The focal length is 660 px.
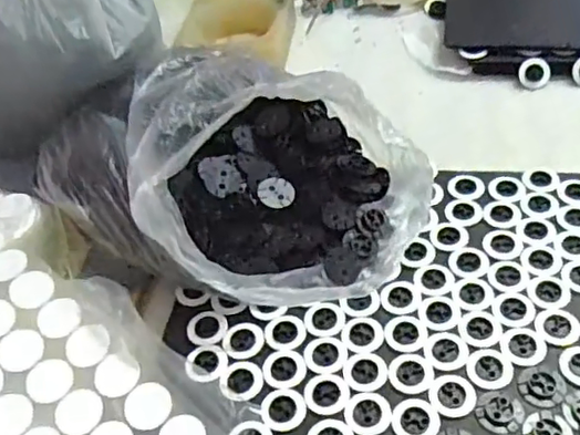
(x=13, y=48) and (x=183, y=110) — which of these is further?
(x=13, y=48)

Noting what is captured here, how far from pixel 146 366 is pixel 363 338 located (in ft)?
0.465

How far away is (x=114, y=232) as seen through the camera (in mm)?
469

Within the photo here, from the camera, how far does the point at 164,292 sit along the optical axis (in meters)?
0.489

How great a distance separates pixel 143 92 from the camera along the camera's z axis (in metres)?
0.482

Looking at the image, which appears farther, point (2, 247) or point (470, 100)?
point (470, 100)

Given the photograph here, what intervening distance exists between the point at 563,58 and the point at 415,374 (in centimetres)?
37.0

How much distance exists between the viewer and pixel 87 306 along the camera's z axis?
17.36 inches

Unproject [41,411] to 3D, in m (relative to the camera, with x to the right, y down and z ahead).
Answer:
(-0.151, 0.118, 0.407)

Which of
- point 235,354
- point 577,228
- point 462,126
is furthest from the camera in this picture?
point 462,126

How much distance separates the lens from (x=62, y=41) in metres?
0.462

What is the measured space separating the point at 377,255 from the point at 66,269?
22.1 cm

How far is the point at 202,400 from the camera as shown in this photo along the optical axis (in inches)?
16.21

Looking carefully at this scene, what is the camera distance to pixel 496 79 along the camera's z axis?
628mm

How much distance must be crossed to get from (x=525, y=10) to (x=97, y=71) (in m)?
0.430

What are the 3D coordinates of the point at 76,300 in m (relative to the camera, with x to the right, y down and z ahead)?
(-0.141, 0.055, 0.443)

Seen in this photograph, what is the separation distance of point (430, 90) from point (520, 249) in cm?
21.5

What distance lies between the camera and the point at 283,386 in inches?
16.62

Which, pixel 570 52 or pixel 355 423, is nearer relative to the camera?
pixel 355 423

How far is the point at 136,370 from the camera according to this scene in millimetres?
419

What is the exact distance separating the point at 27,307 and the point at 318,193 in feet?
0.727

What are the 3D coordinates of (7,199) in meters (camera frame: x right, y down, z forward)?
(-0.213, -0.013, 0.505)

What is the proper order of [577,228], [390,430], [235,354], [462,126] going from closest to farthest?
[390,430] < [235,354] < [577,228] < [462,126]
